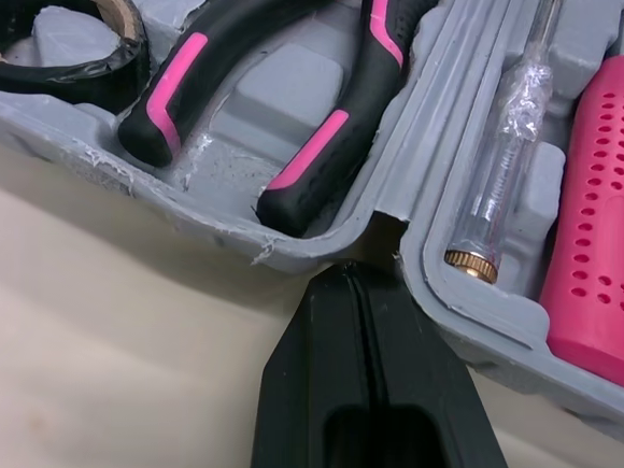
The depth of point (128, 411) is nine centimetres.
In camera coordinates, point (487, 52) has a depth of twelve centimetres.
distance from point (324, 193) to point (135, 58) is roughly six centimetres
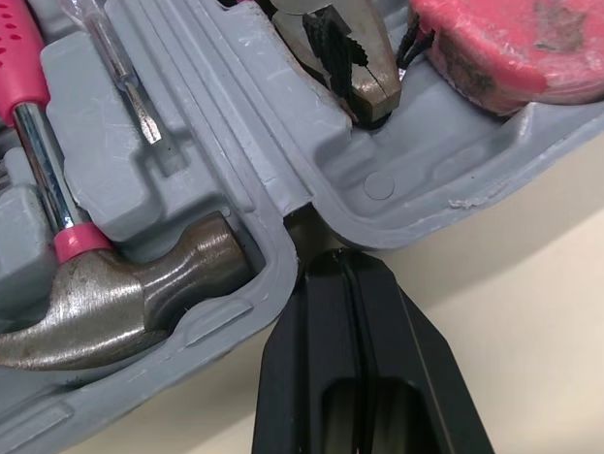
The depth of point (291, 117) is ten centimetres.
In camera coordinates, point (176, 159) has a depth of ten centimetres.
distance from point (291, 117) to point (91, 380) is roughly eight centimetres
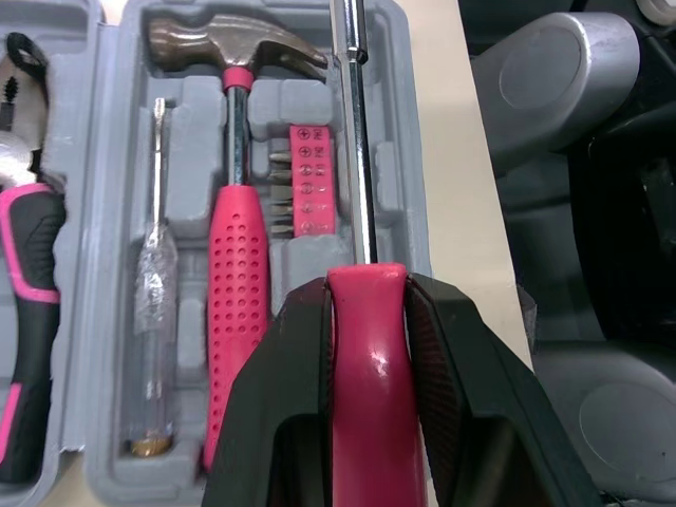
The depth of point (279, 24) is eighteen centimetres.
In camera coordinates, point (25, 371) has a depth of fourteen centimetres.
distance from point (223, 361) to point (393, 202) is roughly nine centimetres
